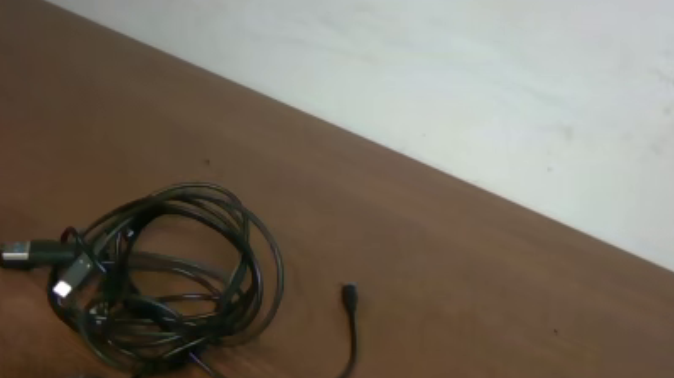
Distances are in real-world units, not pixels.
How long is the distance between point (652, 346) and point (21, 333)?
452 mm

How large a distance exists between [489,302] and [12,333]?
1.067 ft

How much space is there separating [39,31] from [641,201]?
0.775 m

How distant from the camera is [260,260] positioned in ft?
1.380

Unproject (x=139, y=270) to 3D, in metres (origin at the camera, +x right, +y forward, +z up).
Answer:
(-0.132, 0.380, -0.056)

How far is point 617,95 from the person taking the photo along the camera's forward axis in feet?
1.759

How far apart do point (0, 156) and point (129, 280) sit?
0.201 metres

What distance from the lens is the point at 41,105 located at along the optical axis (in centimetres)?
56.6

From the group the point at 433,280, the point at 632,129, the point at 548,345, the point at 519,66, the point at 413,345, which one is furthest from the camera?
the point at 519,66

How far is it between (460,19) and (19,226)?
0.455 m

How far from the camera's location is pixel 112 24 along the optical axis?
2.742ft

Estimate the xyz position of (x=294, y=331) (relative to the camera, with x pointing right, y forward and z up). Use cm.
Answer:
(-2.7, 36.0, -9.4)

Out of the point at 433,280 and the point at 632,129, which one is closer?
the point at 433,280

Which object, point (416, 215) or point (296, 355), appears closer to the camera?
point (296, 355)

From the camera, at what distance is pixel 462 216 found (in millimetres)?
558

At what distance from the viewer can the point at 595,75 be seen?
21.28 inches

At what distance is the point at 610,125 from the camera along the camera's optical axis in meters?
0.548

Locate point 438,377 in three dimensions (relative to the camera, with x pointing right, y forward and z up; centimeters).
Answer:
(6.6, 34.9, -12.3)

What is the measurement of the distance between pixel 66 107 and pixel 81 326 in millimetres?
329

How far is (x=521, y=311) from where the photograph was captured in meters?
0.433

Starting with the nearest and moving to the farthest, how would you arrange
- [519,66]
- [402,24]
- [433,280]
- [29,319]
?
[29,319] < [433,280] < [519,66] < [402,24]

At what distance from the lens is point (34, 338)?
0.314 meters
